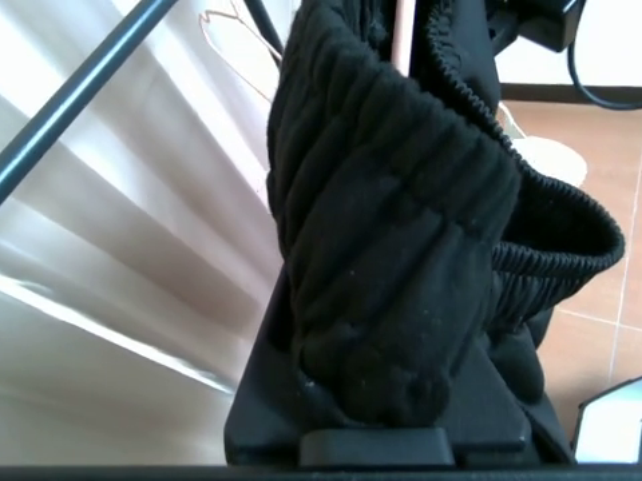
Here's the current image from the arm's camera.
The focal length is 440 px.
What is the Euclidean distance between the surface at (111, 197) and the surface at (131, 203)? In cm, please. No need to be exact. Estimated: 4 cm.
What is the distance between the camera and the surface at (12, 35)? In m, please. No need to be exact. I'd say 0.53 m.
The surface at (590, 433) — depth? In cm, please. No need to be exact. The surface at (590, 433) sits about 90 cm away.
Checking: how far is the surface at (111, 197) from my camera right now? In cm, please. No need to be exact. Estimated at 71 cm.
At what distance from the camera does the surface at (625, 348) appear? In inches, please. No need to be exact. 46 in.
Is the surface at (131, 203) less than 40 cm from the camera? no
